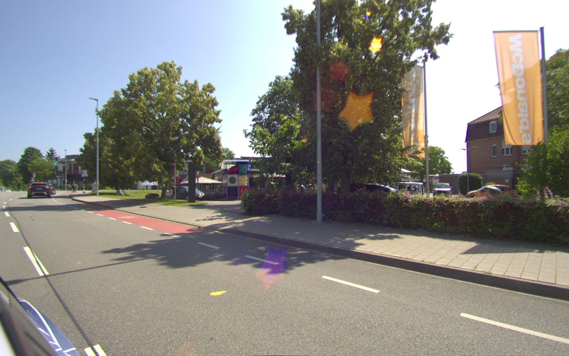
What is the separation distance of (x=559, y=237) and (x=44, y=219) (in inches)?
675

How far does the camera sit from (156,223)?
1170 centimetres

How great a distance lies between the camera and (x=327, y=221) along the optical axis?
33.2ft

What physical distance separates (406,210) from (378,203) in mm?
825

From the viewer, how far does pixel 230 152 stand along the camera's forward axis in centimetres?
6161

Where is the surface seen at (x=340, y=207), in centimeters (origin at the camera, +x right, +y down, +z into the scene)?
(203, 99, 986)

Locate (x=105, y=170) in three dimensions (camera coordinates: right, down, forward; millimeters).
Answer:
(-21649, -845, 36732)

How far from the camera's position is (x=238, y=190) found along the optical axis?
103 ft

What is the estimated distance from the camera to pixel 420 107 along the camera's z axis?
11.7 meters

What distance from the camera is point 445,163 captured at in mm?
72514

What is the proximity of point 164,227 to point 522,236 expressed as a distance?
10.4 metres

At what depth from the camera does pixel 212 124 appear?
81.0ft

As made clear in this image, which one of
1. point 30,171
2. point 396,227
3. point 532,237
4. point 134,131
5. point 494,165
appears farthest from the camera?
point 30,171

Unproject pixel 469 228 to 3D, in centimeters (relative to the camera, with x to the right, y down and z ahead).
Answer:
(476, 127, 743)

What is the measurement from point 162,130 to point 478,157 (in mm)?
56439

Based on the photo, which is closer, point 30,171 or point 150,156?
point 150,156

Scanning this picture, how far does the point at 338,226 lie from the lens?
925 cm

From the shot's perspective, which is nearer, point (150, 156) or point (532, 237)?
point (532, 237)

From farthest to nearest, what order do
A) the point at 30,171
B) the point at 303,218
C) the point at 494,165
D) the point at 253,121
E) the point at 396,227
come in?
the point at 30,171
the point at 494,165
the point at 253,121
the point at 303,218
the point at 396,227

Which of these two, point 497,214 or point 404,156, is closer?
point 497,214

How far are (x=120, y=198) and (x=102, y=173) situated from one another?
9.27 metres

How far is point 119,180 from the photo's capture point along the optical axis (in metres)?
37.4

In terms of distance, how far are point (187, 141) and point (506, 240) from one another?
22271 mm
